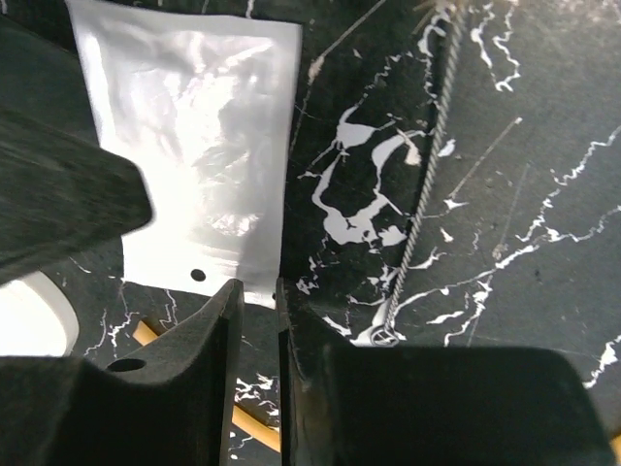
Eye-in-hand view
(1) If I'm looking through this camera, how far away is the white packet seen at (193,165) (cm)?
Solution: It's roughly 12.8 cm from the lens.
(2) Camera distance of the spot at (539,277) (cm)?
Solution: 12.6 cm from the camera.
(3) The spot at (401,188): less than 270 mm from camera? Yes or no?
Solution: Yes.
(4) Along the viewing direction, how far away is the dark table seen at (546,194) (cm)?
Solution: Depth: 11.3 cm.
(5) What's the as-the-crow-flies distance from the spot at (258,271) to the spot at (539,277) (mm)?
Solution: I get 87 mm.
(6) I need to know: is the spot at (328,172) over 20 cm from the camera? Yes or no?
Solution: No.
